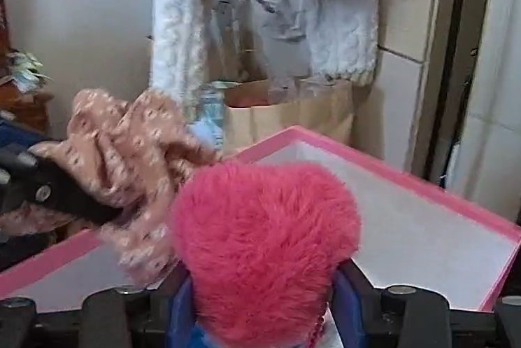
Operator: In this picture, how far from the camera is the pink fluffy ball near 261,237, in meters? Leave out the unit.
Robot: 0.131
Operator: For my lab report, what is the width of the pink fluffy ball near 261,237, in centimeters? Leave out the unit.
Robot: 4.7
